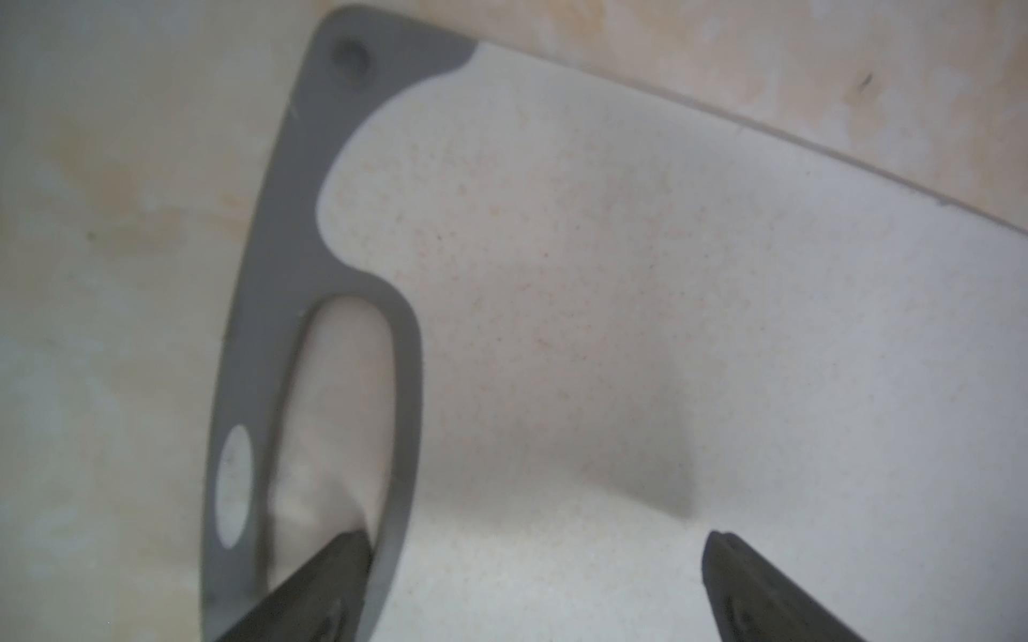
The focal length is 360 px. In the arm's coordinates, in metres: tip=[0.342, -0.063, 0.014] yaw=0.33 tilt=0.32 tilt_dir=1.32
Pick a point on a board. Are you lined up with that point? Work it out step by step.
Board: at (611, 333)
Going straight down, the gripper lands at: (524, 538)
Offset right in the image ≈ 0.023 m
Offset up in the image ≈ 0.050 m
Image right, in the arm's axes = (cos(yaw), sin(yaw)) = (cos(0.33), sin(0.33)) = (0.946, 0.324)
Image up, in the arm's axes = (-sin(yaw), cos(yaw)) = (-0.324, 0.946)
Move = offset right * image right + offset up * image up = 0.023 * (0.946, 0.324) + 0.050 * (-0.324, 0.946) = (0.006, 0.055) m
New position = tip + move = (0.342, -0.063) + (0.006, 0.055) = (0.348, -0.008) m
Length of the move = sqrt(0.006^2 + 0.055^2) = 0.055 m
Lined up (within 0.02 m)? 0.055 >= 0.02, so no
